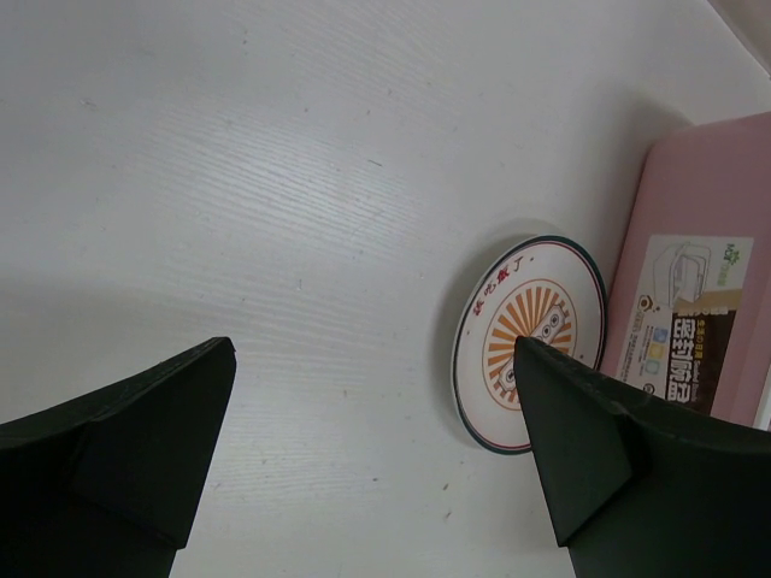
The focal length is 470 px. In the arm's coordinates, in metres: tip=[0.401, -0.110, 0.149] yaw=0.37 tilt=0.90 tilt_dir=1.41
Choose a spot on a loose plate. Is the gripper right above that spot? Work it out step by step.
Loose plate: pixel (512, 316)
Where the gripper would land: (249, 295)
Offset right in the picture ≈ 0.204 m
Offset up in the picture ≈ -0.034 m
Picture right, in the arm's axes = (cos(yaw), sin(yaw)) = (cos(0.37), sin(0.37)) = (0.932, 0.362)
Picture up, in the arm's axes = (-sin(yaw), cos(yaw)) = (-0.362, 0.932)
Move = offset right × picture right + offset up × picture up = 0.204 × (0.932, 0.362) + (-0.034) × (-0.362, 0.932) = (0.202, 0.042) m
Goal = tip + move = (0.401, -0.110) + (0.202, 0.042) = (0.603, -0.068) m
Length of the move = √(0.202² + 0.042²) = 0.206 m
Lined up (within 0.02 m)? 0.206 ≥ 0.02, so no
